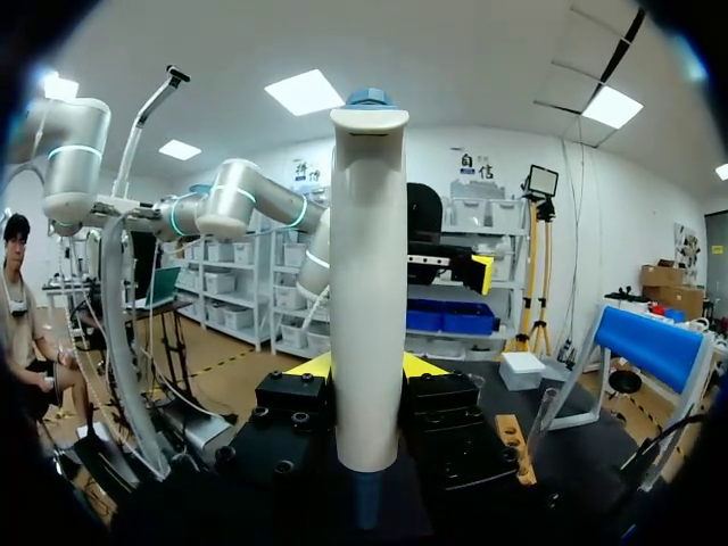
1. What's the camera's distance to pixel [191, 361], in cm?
178.9 cm
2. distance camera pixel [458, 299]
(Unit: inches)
90.7 in
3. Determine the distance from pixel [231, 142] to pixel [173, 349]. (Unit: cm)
285.9 cm
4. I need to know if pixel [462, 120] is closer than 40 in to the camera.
nope
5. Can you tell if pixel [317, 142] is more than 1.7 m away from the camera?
yep
